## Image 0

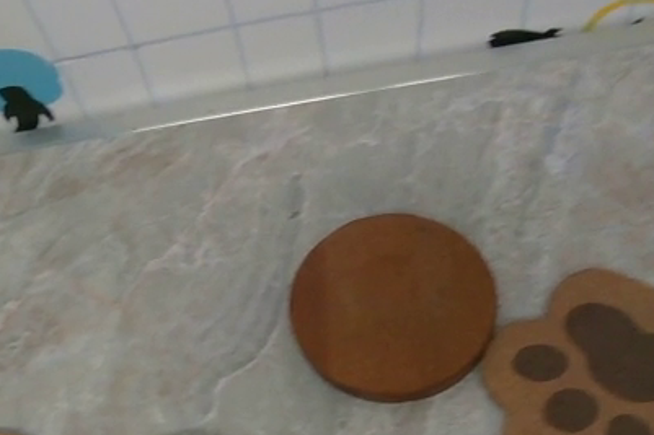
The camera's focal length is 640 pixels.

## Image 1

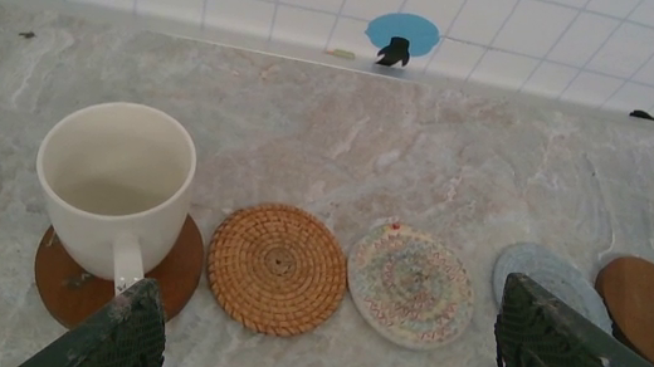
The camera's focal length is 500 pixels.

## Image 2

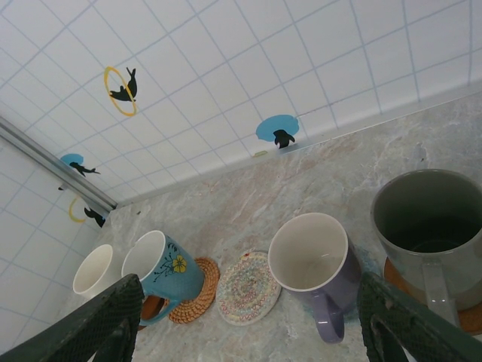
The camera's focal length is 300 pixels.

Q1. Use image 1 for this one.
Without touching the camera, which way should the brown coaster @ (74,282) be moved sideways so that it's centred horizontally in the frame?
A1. Right.

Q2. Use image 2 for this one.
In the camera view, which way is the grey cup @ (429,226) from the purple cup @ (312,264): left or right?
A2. Right.

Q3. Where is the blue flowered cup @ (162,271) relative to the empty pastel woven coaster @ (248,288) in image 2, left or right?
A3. Left.

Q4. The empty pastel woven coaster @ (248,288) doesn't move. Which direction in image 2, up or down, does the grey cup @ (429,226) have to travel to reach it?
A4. Down.

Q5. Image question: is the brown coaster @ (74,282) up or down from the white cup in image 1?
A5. Down.

